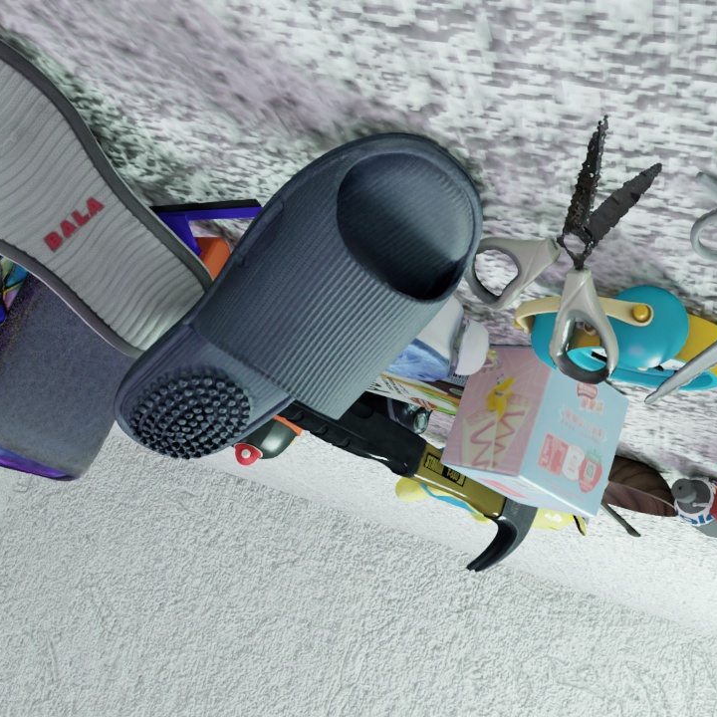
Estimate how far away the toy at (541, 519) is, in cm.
101.6
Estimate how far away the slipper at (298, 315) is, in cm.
46.5
